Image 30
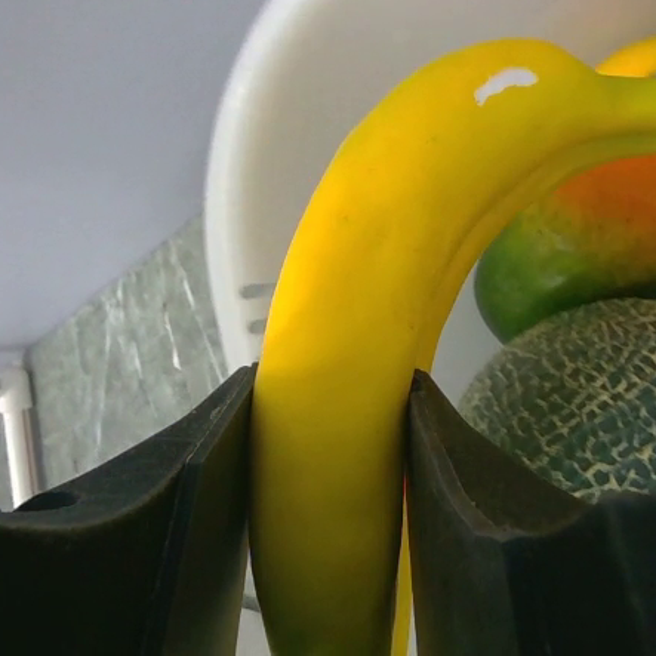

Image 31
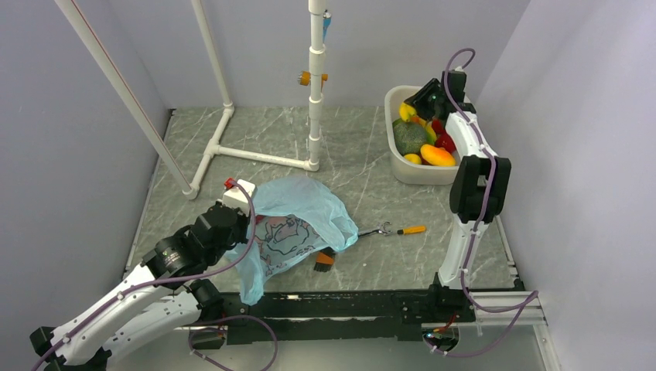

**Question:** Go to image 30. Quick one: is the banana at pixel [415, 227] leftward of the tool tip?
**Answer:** No

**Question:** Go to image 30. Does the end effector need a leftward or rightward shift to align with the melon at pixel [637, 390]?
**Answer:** right

